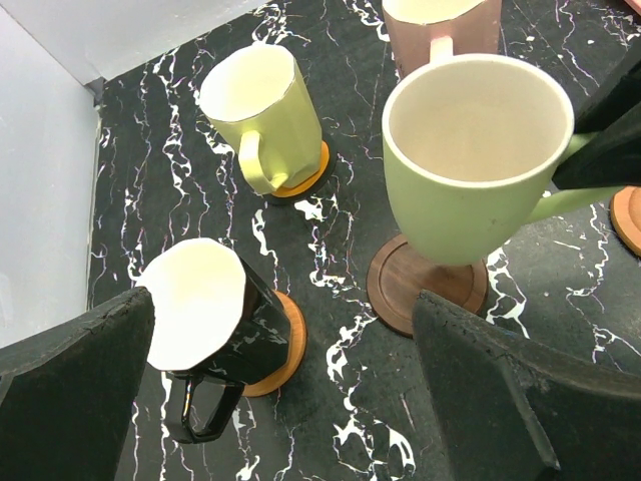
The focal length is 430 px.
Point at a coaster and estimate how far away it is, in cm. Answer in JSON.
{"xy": [404, 273], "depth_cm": 33.8}
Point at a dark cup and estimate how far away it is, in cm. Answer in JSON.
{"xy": [250, 358], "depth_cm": 27.5}
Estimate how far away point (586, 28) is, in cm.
38.5
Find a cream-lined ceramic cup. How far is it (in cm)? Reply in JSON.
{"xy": [478, 115], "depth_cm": 22.9}
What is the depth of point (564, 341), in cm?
28.3
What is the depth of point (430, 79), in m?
0.22
